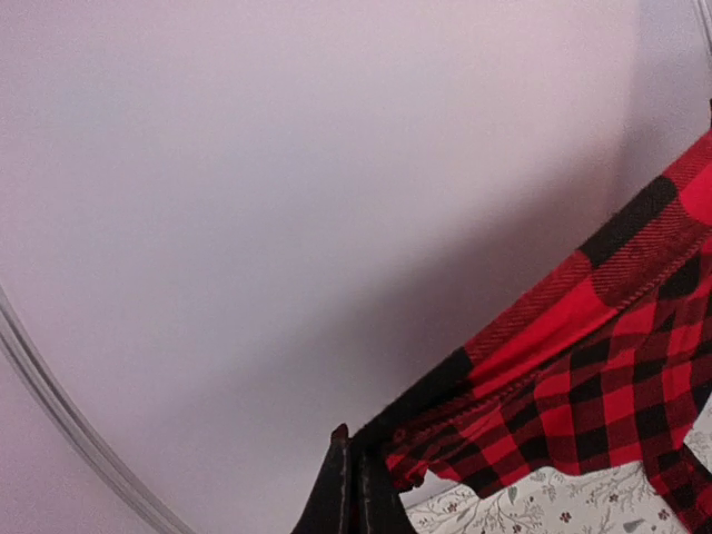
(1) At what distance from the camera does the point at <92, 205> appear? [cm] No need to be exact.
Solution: 34
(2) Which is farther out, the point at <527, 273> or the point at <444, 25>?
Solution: point at <527, 273>
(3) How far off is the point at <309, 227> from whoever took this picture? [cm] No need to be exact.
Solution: 39
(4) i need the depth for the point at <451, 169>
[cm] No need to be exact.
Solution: 39
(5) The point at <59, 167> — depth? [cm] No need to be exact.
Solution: 32
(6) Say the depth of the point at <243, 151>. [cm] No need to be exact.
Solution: 36
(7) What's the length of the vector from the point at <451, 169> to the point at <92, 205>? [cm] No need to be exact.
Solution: 39
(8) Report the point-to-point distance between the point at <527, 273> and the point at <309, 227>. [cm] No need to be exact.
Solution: 27
